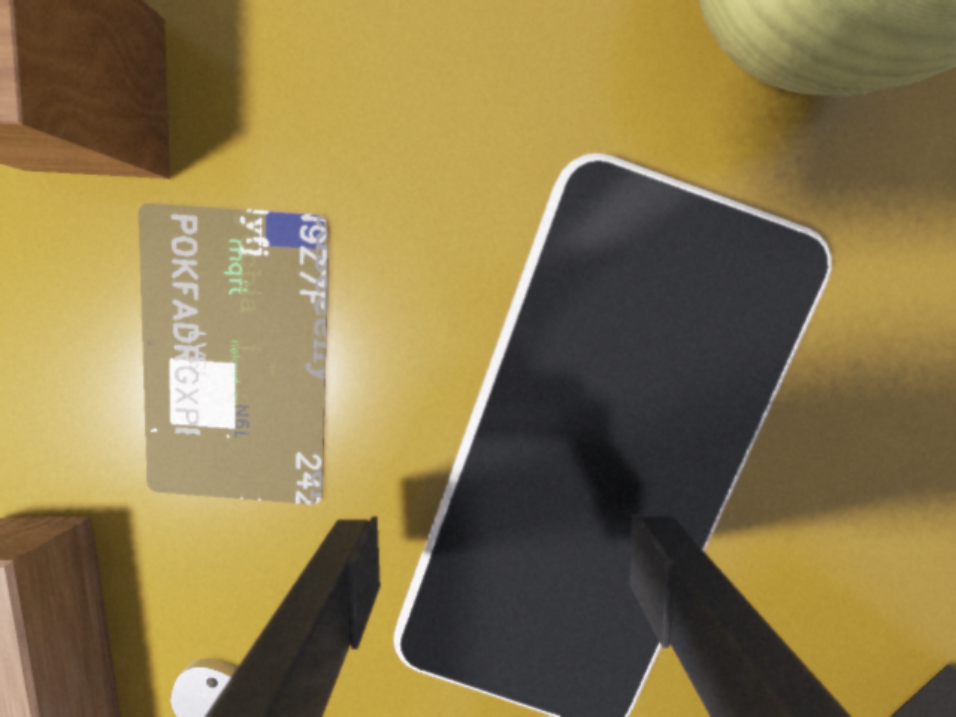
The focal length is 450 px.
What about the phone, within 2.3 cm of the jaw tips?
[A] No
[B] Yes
A
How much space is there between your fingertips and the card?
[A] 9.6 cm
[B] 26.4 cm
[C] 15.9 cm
A
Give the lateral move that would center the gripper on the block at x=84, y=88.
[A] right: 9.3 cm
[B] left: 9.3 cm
B
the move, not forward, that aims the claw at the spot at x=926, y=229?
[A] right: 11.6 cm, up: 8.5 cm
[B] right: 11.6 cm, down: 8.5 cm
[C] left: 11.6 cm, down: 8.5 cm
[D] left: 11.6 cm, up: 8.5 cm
A
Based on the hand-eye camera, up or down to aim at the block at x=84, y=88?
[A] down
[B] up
B
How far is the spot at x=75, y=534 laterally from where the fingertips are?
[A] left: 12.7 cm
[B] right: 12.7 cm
A
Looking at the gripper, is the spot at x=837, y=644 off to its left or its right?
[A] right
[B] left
A
